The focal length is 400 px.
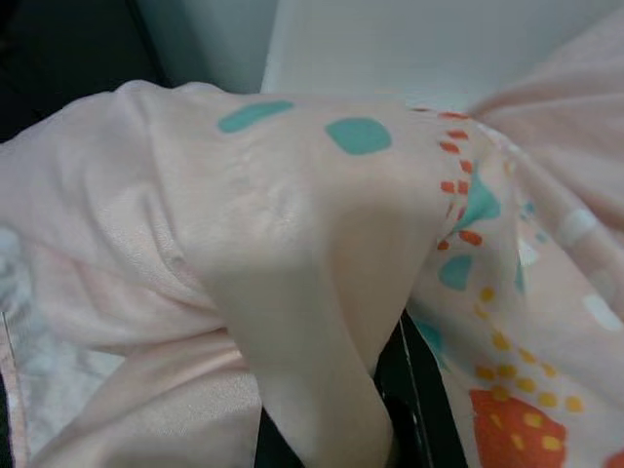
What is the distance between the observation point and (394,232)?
0.229 feet

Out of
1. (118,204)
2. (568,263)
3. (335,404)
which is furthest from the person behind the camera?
(568,263)

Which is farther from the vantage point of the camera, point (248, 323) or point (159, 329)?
point (159, 329)

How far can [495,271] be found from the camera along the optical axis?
107 millimetres

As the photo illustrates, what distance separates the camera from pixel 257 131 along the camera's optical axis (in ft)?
0.250

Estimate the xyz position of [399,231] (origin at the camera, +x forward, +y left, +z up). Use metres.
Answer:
(0.070, -0.015, 0.000)

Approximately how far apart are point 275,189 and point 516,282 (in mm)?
79

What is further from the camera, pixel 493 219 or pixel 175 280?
pixel 493 219

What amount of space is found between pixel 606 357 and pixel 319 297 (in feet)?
0.305

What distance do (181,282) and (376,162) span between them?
4.4 cm

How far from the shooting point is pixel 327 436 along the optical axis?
0.198 feet

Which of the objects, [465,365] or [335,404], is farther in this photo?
[465,365]

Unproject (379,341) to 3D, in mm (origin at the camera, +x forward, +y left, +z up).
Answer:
(72, -12, -20)

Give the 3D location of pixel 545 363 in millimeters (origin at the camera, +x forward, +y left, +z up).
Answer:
(107, -63, -35)

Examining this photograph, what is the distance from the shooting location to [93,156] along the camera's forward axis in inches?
3.85

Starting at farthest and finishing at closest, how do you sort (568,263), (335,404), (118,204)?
1. (568,263)
2. (118,204)
3. (335,404)

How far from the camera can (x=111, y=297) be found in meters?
0.098

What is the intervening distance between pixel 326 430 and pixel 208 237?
0.036 m

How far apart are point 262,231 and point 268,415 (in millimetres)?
29

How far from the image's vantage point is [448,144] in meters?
0.092

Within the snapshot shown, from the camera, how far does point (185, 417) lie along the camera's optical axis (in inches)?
3.40

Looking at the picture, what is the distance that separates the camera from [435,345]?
0.331 feet

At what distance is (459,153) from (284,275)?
0.057m
